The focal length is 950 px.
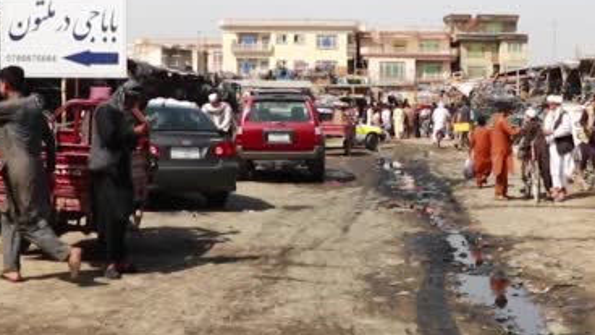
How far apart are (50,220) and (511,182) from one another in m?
13.2

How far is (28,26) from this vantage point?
1698cm

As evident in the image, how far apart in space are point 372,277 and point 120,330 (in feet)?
10.4

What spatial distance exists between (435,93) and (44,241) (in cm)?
5329

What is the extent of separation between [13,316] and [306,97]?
13.3 m

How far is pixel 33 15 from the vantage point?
1695 cm

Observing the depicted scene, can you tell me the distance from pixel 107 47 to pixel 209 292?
980cm

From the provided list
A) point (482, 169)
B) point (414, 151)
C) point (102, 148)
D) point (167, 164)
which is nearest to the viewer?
point (102, 148)

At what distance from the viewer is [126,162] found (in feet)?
29.7

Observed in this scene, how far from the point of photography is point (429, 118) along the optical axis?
4879 cm

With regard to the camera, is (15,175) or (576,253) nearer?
(15,175)

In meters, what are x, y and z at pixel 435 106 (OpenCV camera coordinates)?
(6.39, -2.86, 44.42)

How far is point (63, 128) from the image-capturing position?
1199 cm

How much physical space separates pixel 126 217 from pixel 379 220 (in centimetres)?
555

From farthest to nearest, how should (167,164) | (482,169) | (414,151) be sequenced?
(414,151) → (482,169) → (167,164)

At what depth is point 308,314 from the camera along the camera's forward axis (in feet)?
24.8

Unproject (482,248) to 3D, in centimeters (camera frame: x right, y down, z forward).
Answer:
(219, 96, 1150)

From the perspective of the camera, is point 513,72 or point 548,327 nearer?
point 548,327

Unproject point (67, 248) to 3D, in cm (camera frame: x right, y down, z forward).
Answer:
(-201, 71, 821)

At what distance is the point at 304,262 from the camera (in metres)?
10.0

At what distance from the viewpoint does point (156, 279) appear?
29.3 feet

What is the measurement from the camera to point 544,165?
16.3 m
